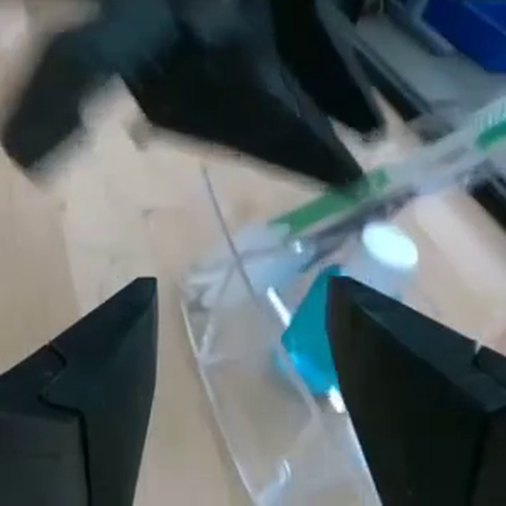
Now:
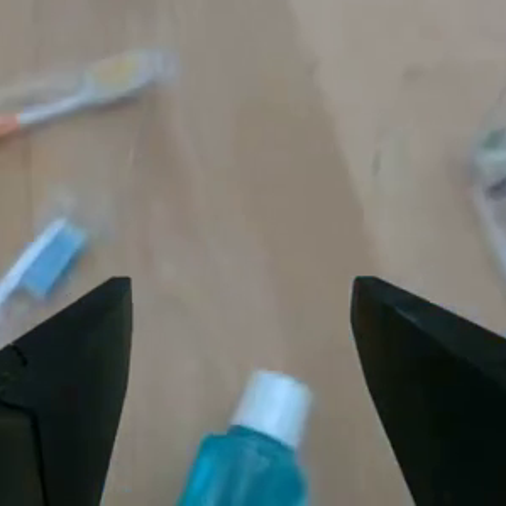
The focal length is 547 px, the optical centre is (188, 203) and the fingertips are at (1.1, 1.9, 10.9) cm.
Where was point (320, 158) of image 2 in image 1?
[50, 287]
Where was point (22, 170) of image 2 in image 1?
out of view
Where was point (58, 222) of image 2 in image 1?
out of view
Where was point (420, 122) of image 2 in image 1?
[141, 254]
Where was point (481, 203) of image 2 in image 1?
[186, 319]
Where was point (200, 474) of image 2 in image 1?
out of view
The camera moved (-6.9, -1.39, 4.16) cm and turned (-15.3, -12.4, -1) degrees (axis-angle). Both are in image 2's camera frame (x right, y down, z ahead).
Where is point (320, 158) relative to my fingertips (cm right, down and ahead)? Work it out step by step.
Match in image 1: (50, 287)
Lens distortion: small
Without the rotation = (50, 287) rotated by (15.3, 12.4, 1) degrees = (172, 138)
Parallax in x = 172 − 320 = -148 px
Pixels from centre = 172 − 188 = -16 px
Depth = (focal length × move right − pixels from centre × move ahead) ÷ parallax = (547 × (-6.9) − (-16) × 4.16) ÷ (-148) = (-3774.3 − (-66.56)) ÷ (-148) = -3707.74 ÷ (-148) = 25.1 cm
Right of the camera = (x − centre x) × depth ÷ focal length = (320 − 188) × 25.1 ÷ 547 = 6.1 cm
Down from the camera = (y − centre y) × depth ÷ focal length = (158 − 203) × 25.1 ÷ 547 = -2.1 cm
From the fingertips = (right, down, depth) − fingertips = (6.1, -2.1, 25.1) − (1.1, 1.9, 10.9) = (5.0, -4.0, 14.2) cm
Between the fingers? no
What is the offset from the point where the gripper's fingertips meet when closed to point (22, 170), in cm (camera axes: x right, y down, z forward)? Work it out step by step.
Match in image 1: out of view, so can't triangulate
Depth ≈ 23.9 cm
Right of the camera = (x − centre x) × depth ÷ focal length = (22 − 188) × 23.9 ÷ 547 = -7.3 cm
Down from the camera = (y − centre y) × depth ÷ focal length = (170 − 203) × 23.9 ÷ 547 = -1.4 cm
From the fingertips = (right, down, depth) − fingertips = (-7.3, -1.4, 23.9) − (1.1, 1.9, 10.9) = (-8.4, -3.3, 13.0) cm
Between the fingers? no
